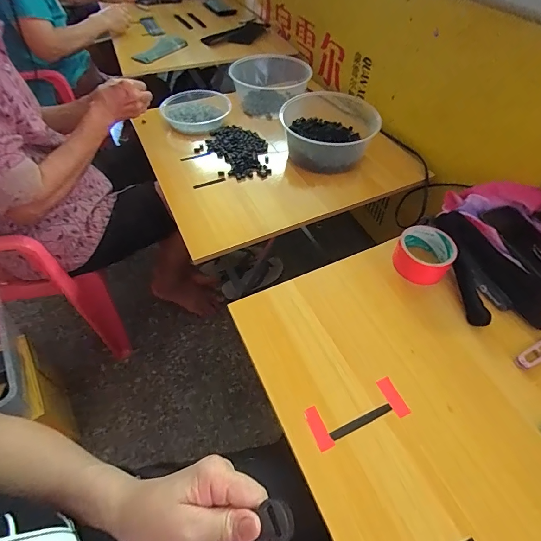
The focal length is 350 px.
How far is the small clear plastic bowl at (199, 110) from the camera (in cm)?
99.5
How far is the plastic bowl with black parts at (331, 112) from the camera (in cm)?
86.0
